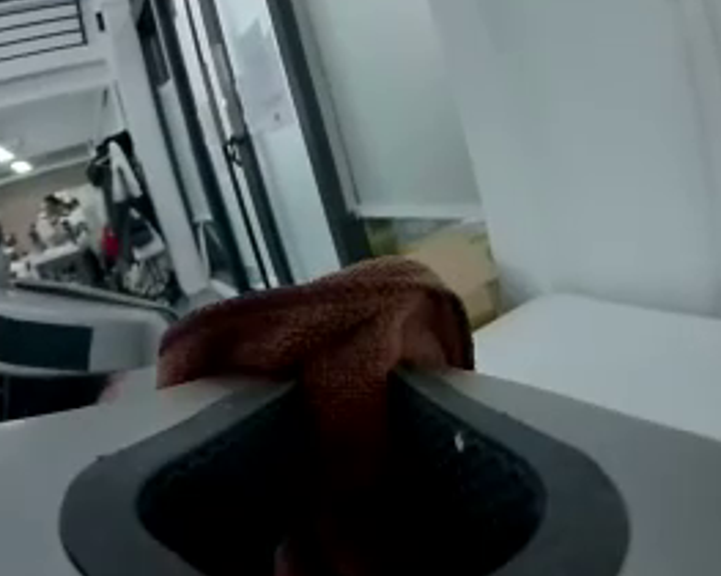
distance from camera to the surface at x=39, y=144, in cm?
368.1

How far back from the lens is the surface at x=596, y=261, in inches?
22.6

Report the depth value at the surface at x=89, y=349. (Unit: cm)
16.2

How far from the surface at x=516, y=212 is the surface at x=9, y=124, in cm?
525.3

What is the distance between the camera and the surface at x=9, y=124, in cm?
347.8

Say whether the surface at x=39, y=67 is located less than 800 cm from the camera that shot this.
Yes.

